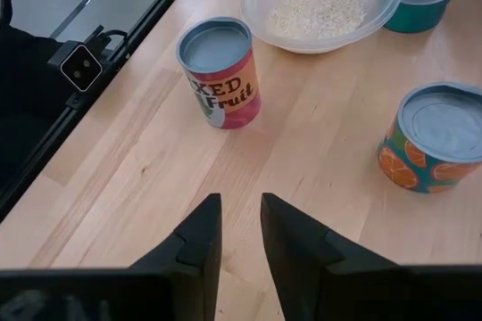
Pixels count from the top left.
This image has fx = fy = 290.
With the gripper opened to 11 cm, will the can at x=214, y=53 fit between the fingers? yes
Given the can at x=214, y=53 and the green tin at x=419, y=13, return the one farther from the camera. the green tin
Longest side of the can at x=214, y=53 — how long? I need it in centimeters. No need to be exact. about 10 cm
